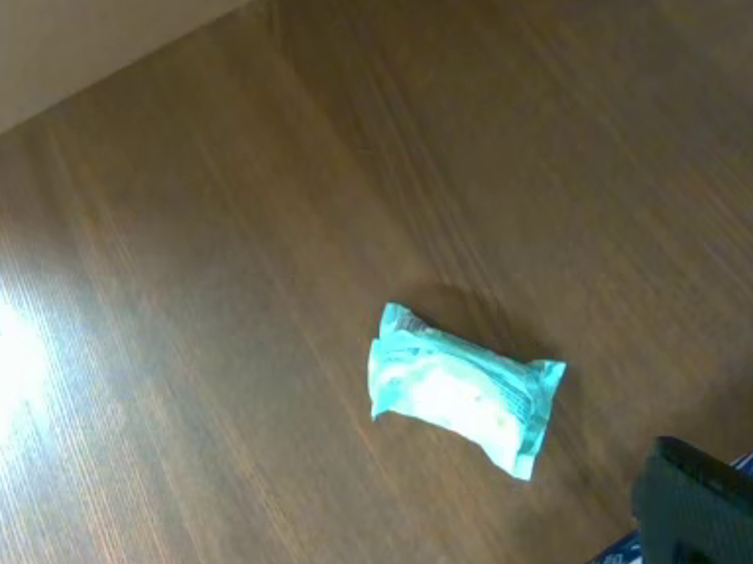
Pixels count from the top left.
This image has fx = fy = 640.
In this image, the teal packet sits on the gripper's right.
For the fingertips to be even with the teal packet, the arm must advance 24.4 centimetres.
